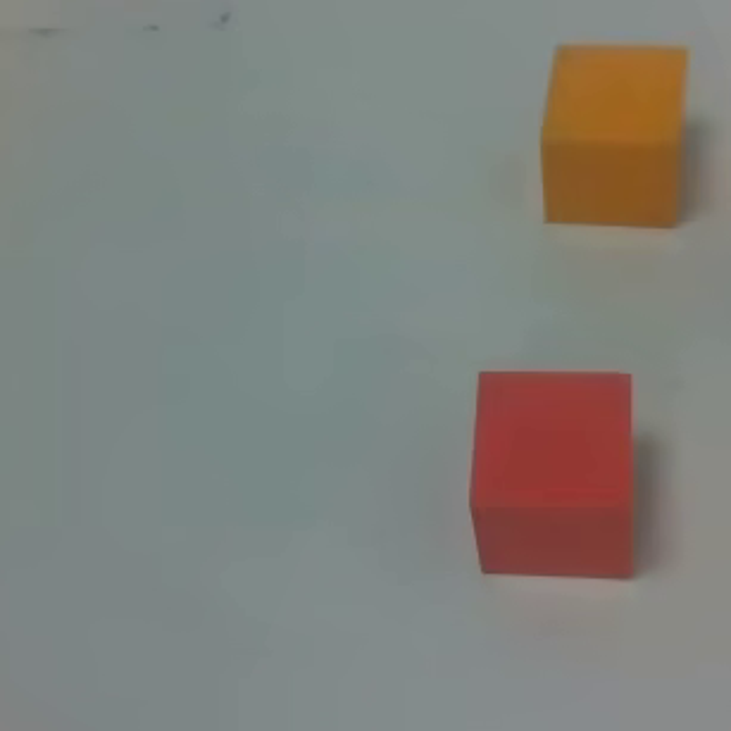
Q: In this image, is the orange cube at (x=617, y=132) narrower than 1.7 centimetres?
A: No
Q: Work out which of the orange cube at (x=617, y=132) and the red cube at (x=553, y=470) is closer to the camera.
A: The red cube
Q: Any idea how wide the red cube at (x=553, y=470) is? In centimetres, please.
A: Roughly 4.0 centimetres
